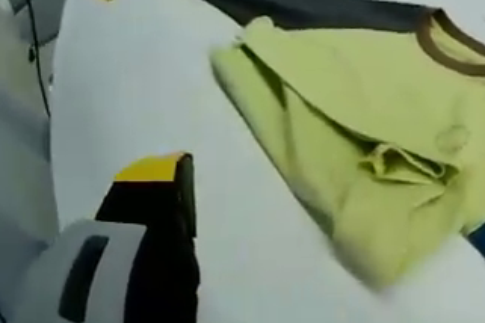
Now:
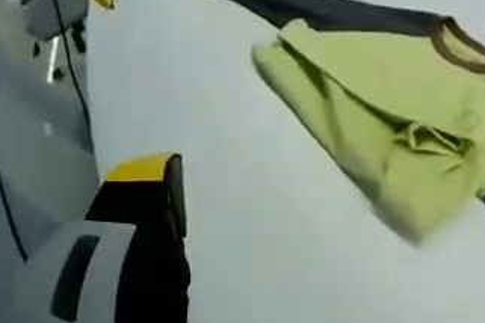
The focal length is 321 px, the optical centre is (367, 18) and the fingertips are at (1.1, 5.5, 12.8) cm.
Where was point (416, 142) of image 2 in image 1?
[384, 169]
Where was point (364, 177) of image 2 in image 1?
[319, 209]
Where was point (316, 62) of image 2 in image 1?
[275, 68]
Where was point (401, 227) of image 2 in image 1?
[360, 272]
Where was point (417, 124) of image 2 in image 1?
[387, 145]
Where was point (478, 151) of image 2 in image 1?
[465, 177]
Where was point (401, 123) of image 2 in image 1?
[369, 142]
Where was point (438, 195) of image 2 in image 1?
[410, 235]
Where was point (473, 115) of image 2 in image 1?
[462, 129]
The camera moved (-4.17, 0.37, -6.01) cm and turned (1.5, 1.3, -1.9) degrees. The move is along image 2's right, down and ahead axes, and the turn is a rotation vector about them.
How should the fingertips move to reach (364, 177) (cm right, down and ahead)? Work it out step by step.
Same point in image 1: (319, 209)
Lens distortion: too large to triangulate
Depth by eye ≈ 26.1 cm
Right of the camera ≈ -0.2 cm
Down from the camera ≈ 14.2 cm
Offset = (right, down, depth) − fingertips = (-0.2, 14.2, 26.1) − (1.1, 5.5, 12.8) = (-1.3, 8.7, 13.3) cm
Would closing now pinch that exact spot? no
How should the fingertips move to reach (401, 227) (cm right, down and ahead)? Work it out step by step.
Same point in image 1: (360, 272)
Lens distortion: too large to triangulate
Depth by eye ≈ 22.4 cm
Right of the camera ≈ 2.8 cm
Down from the camera ≈ 17.4 cm
Offset = (right, down, depth) − fingertips = (2.8, 17.4, 22.4) − (1.1, 5.5, 12.8) = (1.7, 11.9, 9.6) cm
Would closing now pinch that exact spot? no
